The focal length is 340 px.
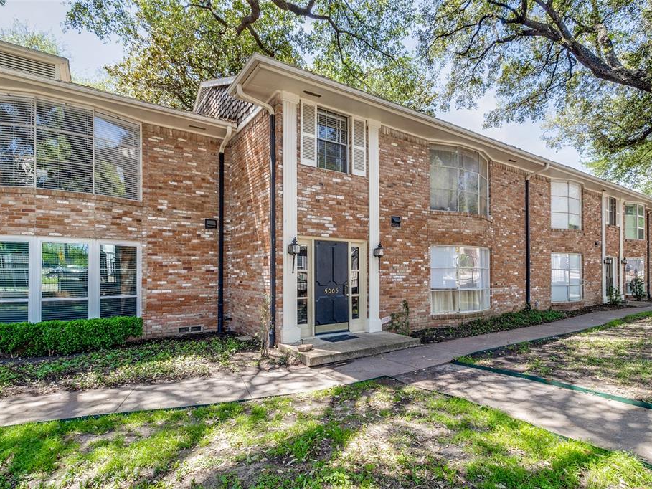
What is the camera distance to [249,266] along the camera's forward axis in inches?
310

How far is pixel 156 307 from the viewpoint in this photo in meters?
8.05

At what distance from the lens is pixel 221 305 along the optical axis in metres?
8.73

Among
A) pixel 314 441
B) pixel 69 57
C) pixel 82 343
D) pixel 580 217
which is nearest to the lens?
pixel 314 441

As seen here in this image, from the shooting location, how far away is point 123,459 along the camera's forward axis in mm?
3080

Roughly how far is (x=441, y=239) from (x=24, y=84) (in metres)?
9.76

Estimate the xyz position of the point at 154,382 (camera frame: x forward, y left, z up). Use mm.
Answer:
(5247, 2567, -2073)

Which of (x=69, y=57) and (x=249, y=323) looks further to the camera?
(x=69, y=57)

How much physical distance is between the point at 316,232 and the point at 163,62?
42.6 ft

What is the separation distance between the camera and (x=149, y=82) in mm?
15617

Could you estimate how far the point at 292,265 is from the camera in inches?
275

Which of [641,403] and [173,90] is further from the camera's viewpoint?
[173,90]

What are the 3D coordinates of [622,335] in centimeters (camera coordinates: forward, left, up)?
(837, -737, -227)

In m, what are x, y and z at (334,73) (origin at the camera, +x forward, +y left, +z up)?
(16.14, -0.42, 8.01)

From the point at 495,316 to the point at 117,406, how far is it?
10059mm

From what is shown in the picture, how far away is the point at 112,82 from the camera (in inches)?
655

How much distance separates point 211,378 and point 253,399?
4.05ft

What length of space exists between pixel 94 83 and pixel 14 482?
67.5 ft

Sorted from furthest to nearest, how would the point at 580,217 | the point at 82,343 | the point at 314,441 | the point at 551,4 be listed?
the point at 580,217
the point at 551,4
the point at 82,343
the point at 314,441

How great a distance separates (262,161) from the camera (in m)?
7.52

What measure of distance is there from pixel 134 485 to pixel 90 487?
1.09 ft

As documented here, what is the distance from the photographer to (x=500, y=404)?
13.8 feet

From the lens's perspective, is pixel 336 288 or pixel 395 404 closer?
pixel 395 404
